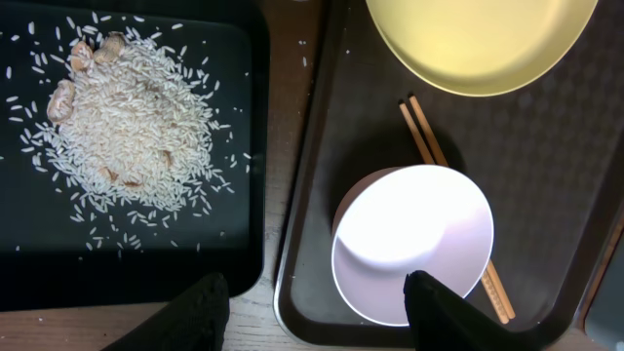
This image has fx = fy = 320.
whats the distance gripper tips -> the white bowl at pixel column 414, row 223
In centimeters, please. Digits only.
18.6
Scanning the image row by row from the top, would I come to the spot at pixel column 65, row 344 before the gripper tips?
no
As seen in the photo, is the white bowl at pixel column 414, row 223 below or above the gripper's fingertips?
above
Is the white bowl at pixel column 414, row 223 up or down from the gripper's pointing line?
down
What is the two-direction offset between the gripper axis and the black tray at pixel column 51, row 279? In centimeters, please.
17.5 left and 8.2 down
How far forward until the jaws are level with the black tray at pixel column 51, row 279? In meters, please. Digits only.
0.086
